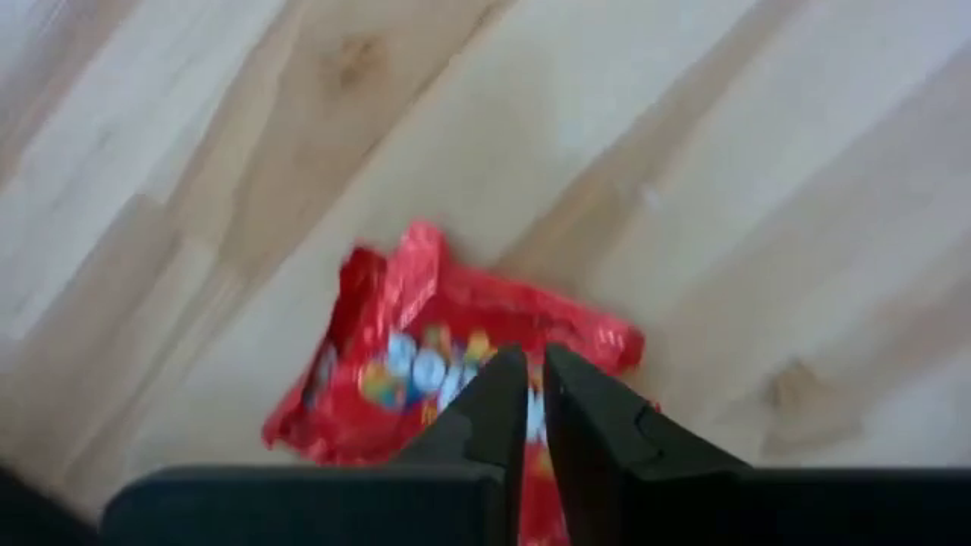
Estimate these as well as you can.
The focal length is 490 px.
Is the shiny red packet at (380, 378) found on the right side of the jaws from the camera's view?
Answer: no
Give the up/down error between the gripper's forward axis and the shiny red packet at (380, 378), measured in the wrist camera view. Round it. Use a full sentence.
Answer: To bring the jaws onto the shiny red packet at (380, 378) vertically in the wrist view, the gripper should travel 0.02 meters down.
